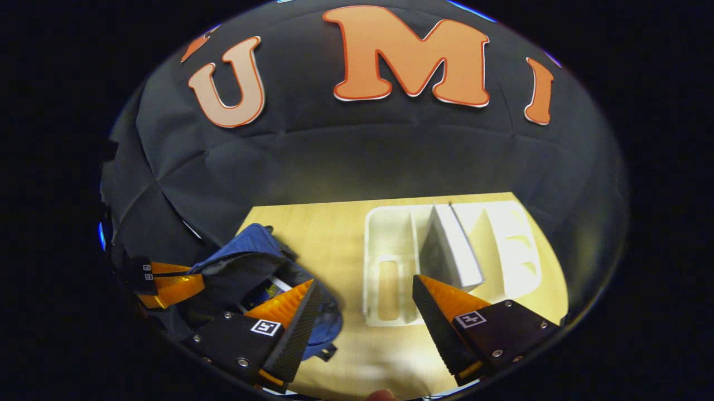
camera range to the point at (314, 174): 521 millimeters
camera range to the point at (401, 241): 395 millimeters
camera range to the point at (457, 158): 445 millimeters
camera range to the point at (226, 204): 522 millimeters
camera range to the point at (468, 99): 278 millimeters
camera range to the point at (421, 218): 333 millimeters
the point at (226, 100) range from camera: 284 millimeters
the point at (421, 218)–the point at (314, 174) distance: 343 millimeters
